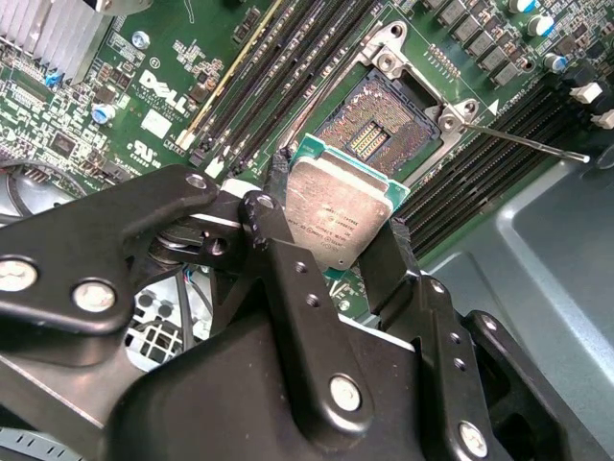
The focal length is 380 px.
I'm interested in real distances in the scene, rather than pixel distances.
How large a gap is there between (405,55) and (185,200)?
0.141m

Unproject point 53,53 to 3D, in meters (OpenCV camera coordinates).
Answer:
(-0.120, -0.083, 0.178)

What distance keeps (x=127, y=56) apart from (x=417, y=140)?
156 mm

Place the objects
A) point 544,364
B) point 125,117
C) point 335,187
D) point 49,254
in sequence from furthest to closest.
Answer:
point 125,117 > point 544,364 > point 335,187 > point 49,254

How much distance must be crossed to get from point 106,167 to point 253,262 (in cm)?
16.4

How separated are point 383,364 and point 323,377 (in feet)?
0.078

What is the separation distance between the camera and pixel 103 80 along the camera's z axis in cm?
19.3

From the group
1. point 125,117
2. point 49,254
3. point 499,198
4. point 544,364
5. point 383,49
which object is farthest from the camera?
point 499,198

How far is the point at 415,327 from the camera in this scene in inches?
4.04

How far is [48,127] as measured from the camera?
0.681 ft

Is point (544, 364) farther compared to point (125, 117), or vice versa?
point (125, 117)

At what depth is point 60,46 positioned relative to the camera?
6.95 inches

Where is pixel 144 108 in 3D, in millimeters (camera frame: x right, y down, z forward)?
(-86, -64, 201)

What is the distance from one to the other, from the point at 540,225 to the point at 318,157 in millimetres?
144

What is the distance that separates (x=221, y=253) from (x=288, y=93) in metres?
0.112

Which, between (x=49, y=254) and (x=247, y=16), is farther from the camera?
(x=247, y=16)

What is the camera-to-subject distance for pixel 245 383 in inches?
2.51

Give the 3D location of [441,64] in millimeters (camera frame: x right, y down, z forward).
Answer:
(67, -81, 187)

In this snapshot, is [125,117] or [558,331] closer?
[558,331]

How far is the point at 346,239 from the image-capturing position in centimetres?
14.8

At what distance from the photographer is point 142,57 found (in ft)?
0.616

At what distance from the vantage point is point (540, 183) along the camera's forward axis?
0.219m

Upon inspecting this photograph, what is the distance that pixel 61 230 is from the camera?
70mm
